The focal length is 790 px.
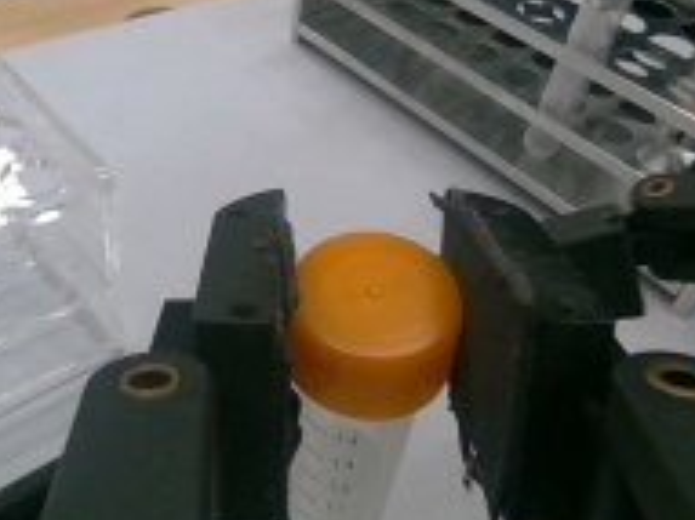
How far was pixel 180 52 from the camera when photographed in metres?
0.402

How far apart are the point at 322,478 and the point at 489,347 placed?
36 mm

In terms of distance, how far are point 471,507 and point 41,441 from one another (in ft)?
0.422

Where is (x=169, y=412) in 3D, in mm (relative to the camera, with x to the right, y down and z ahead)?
(-15, 13, 66)

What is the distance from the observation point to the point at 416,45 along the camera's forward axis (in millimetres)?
361

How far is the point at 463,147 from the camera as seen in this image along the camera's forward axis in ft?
1.190

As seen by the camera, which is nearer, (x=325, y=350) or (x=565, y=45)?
(x=325, y=350)

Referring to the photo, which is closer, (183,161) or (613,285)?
(613,285)

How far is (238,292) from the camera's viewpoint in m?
0.080

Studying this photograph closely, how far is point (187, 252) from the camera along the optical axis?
11.69 inches

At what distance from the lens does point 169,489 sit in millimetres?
57

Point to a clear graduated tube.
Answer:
(336, 510)

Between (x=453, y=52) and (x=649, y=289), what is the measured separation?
5.09 inches

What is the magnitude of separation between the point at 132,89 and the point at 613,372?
0.336 m

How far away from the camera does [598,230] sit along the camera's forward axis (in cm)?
16.6

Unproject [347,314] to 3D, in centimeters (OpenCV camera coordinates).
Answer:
(0.0, 0.6, 9.0)

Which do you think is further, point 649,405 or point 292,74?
point 292,74

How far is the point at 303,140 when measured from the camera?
1.185 ft
